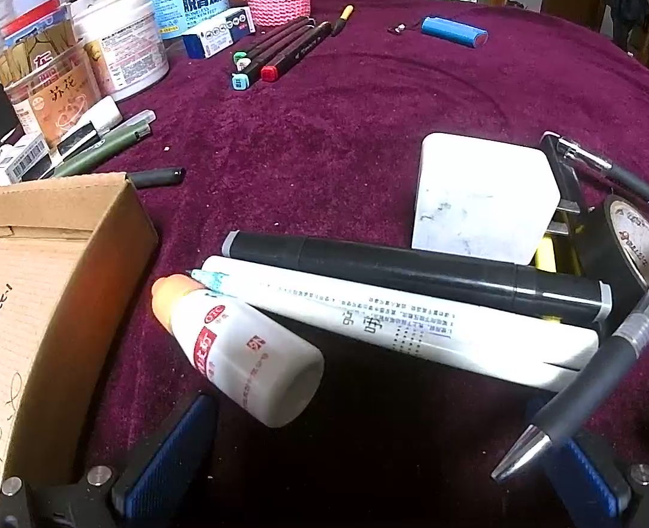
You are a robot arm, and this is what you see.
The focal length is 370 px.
What's the depth of the white glue bottle in this frame? 98 millimeters
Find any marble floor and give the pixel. not in frame
Find the distance between the surface at <400, 404> and the camera. 109 millimeters
